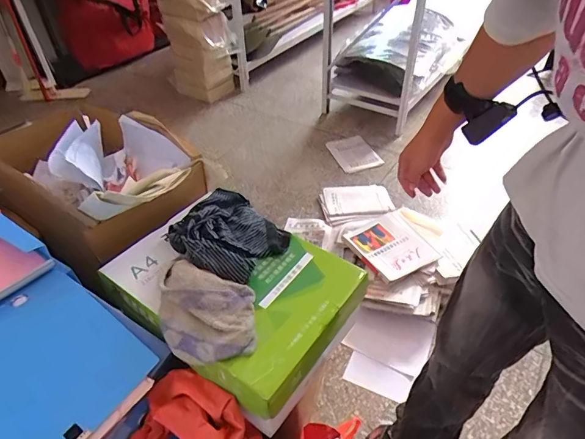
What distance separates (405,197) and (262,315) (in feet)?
3.994

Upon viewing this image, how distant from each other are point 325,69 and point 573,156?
196.2cm

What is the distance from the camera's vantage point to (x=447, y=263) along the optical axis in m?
1.400

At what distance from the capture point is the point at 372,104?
229.8cm

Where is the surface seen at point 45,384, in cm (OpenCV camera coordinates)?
(-41.7, 27.9, 68.9)

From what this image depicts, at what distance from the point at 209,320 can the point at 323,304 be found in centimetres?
20.4

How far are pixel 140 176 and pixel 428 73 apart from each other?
1.739 meters

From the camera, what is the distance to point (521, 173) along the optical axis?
547 millimetres

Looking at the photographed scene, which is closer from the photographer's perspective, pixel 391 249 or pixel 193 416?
pixel 193 416

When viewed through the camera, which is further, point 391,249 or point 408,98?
point 408,98

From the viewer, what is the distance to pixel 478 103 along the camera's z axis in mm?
563

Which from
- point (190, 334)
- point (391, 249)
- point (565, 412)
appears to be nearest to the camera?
point (565, 412)

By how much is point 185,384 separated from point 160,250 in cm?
29.2

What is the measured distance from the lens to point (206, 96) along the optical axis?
8.754 ft

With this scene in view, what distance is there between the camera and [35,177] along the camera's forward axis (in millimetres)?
1098

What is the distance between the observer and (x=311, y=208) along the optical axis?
1767 mm

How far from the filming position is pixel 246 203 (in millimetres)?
952

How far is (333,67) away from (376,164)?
2.152 ft

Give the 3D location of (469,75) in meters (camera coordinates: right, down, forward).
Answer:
(0.240, -0.195, 0.553)

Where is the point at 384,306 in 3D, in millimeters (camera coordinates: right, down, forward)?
(289, 273, 1282)

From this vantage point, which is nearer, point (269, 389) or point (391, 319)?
point (269, 389)

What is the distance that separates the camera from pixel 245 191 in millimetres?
1925

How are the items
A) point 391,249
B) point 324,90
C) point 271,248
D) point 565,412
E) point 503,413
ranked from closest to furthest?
point 565,412
point 271,248
point 503,413
point 391,249
point 324,90
